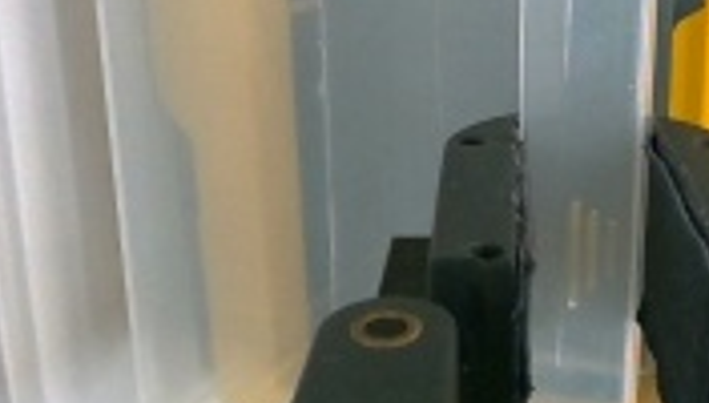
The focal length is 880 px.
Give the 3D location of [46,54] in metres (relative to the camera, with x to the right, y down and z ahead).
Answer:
(-0.051, -0.025, 0.158)

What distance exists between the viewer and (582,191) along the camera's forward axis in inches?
3.34

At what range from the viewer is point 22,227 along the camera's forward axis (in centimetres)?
15.9

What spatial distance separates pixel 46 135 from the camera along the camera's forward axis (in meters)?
0.16

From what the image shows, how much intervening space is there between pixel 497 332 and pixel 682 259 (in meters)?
0.02

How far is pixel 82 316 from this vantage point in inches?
6.82

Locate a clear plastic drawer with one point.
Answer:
(352, 38)

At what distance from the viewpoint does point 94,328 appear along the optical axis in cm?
17.6

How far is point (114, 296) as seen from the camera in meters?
0.18

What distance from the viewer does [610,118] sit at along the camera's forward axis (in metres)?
0.08

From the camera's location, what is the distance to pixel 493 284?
73 mm

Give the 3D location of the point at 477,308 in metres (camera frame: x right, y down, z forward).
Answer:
(0.011, 0.009, 0.074)
